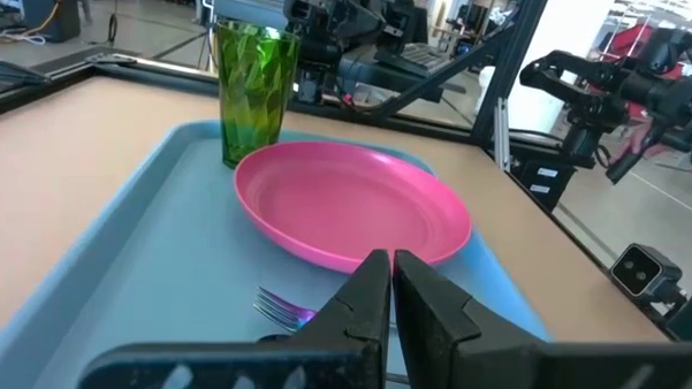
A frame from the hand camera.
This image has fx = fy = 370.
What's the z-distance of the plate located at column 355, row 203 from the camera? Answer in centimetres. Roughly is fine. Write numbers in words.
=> forty-three centimetres
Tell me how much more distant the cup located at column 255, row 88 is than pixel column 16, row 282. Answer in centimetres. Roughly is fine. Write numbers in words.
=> fifteen centimetres
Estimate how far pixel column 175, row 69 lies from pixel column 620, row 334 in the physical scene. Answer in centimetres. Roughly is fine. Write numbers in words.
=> seventy-six centimetres
